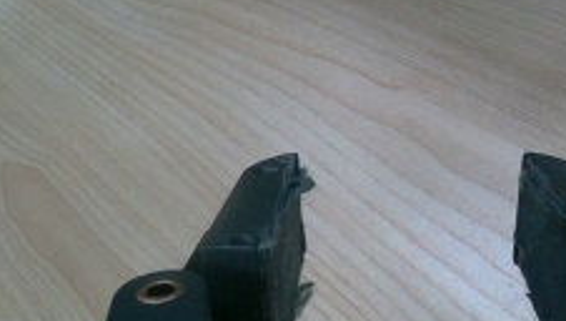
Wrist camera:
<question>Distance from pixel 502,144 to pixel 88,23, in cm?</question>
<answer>approximately 23.7 cm</answer>
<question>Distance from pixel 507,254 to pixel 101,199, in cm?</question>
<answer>approximately 16.9 cm</answer>
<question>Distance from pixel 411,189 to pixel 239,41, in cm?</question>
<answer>approximately 11.9 cm</answer>
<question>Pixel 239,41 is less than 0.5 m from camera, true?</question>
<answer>yes</answer>
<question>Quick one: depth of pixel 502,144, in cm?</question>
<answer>approximately 18.0 cm</answer>
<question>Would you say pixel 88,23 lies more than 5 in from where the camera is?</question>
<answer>yes</answer>
